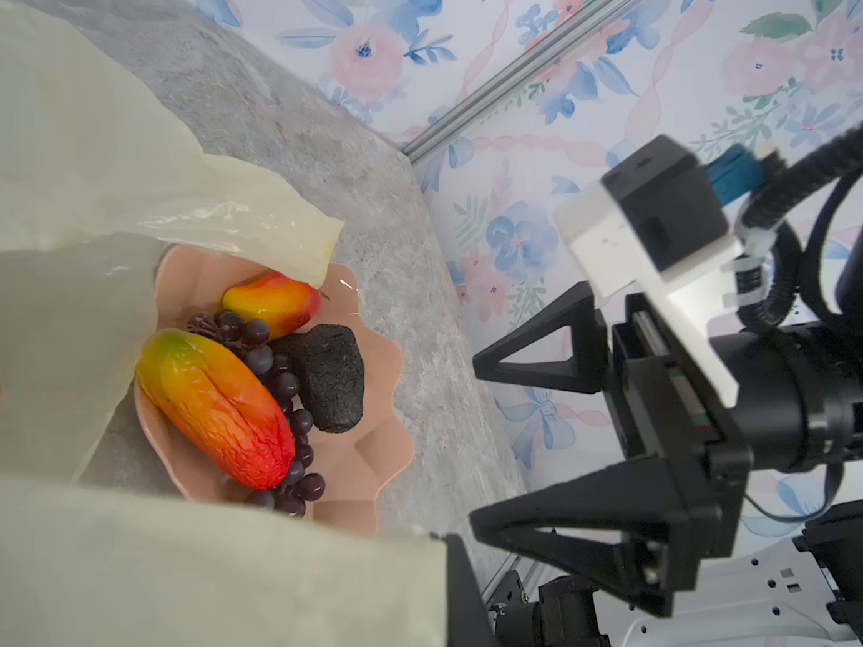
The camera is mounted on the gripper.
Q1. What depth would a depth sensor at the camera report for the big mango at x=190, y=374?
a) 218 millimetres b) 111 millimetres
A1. a

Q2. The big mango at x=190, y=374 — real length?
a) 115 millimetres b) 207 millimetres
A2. a

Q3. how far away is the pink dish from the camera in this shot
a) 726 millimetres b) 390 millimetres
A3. b

